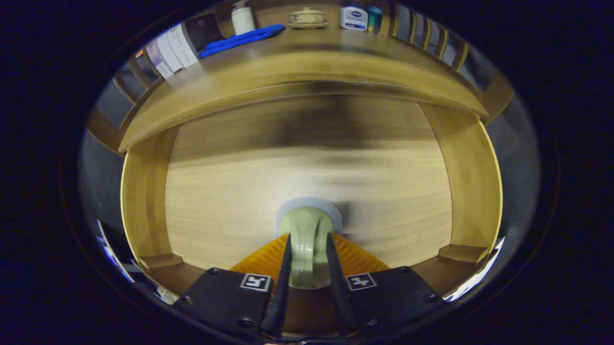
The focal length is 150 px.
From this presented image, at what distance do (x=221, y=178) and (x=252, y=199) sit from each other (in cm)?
5.9

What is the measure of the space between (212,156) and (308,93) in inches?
7.34

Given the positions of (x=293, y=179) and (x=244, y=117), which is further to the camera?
(x=244, y=117)

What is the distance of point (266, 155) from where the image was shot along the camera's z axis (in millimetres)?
204

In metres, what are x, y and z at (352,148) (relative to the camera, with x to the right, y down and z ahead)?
(0.056, -0.042, 0.203)

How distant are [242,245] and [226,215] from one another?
5.0 cm

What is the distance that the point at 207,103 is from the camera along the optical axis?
9.0 centimetres

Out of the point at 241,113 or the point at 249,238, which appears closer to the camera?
the point at 249,238

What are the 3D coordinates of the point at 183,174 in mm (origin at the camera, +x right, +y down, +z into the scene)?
(-217, -1, 193)

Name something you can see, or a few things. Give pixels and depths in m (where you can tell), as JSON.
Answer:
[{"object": "open drawer", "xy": [230, 191], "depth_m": 0.187}, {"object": "bench", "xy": [307, 72], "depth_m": 0.092}, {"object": "blue cloth", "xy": [242, 39]}, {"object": "pale green cup", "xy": [307, 237], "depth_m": 0.118}, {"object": "lidded bowl", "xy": [307, 18]}]

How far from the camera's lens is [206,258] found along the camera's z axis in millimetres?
154

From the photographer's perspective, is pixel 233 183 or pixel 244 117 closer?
pixel 233 183

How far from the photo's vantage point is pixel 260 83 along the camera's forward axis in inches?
3.56

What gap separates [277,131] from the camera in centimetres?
21.4

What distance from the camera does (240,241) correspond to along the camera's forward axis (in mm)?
166

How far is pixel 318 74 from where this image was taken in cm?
9.1

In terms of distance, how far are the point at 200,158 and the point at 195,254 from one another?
7.16 inches

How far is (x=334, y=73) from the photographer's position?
91mm
